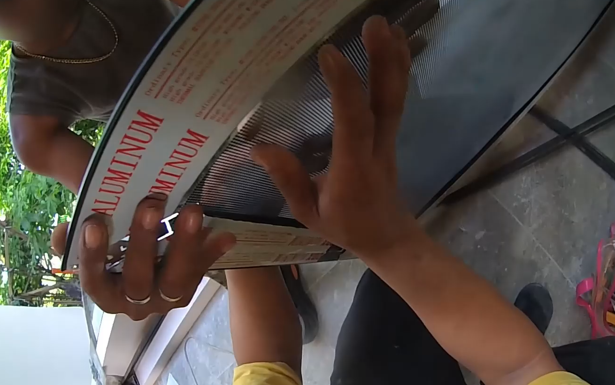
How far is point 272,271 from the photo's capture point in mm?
331

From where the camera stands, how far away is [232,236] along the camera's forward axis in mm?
181

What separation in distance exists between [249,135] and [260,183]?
3.5cm

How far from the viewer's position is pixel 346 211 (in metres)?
0.17

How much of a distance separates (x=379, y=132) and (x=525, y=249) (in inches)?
23.41

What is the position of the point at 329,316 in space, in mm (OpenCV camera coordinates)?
(56, 340, 745)

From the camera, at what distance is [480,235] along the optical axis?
22.84 inches

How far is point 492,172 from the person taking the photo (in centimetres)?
57.7

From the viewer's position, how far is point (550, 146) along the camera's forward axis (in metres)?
0.51

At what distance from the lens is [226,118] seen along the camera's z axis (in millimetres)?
137

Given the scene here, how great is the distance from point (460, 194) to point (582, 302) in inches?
16.27

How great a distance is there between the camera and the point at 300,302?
74.5cm

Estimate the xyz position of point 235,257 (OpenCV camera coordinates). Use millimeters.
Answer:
(-65, 57, 249)

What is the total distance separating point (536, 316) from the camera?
442 mm

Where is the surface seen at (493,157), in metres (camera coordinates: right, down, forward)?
(0.435, -0.094, 0.578)
